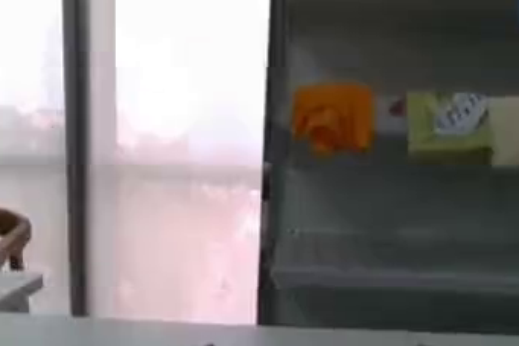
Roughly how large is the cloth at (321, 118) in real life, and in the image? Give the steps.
True size ≈ 18.2 cm
Edges: (292, 118), (373, 118)
Size in pixels = 373 - 292 = 81 px
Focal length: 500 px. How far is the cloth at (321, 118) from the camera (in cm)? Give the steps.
Depth = focal length * true size / size in pixels = 500 * 18.2 / 81 = 112.3 cm
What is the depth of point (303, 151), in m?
1.515
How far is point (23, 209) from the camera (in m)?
1.823
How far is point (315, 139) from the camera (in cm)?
114.4
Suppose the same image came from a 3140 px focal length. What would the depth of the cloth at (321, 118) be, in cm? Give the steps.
Depth = focal length * true size / size in pixels = 3140 * 18.2 / 81 = 705.5 cm
